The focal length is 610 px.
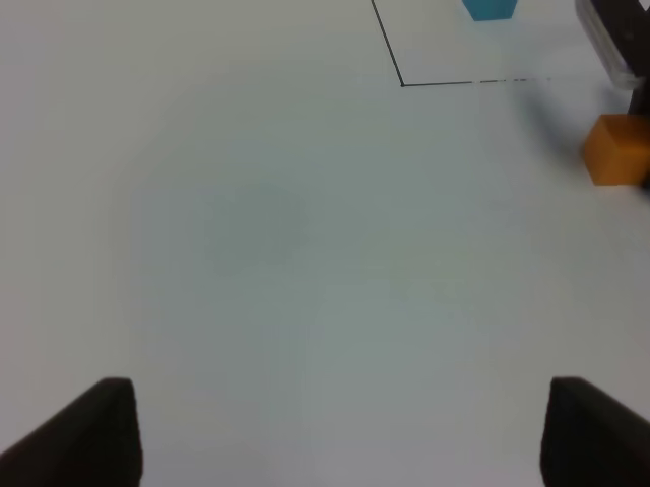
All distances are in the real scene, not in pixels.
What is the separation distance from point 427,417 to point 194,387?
0.425ft

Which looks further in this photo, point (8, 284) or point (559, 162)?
point (559, 162)

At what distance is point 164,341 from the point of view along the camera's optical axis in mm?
354

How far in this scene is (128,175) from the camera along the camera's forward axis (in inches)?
16.83

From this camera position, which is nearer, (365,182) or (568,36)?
(365,182)

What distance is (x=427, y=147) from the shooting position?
0.471 m

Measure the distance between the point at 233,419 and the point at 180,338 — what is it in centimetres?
5.8

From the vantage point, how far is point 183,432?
324 mm

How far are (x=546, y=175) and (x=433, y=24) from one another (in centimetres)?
19.2

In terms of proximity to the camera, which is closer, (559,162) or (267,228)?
(267,228)

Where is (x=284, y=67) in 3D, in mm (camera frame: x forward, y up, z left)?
(512, 149, 38)

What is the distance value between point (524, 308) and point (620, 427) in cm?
30.2

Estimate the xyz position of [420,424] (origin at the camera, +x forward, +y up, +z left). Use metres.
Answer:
(0.340, -0.098, -0.050)

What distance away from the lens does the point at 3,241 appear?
0.384 metres

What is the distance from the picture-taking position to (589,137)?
0.475 metres

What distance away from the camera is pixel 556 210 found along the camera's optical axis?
1.459 feet

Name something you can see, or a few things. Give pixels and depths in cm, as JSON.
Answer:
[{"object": "white table", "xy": [254, 234], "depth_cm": 40.7}]

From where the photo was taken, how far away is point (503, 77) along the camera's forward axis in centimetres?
52.9
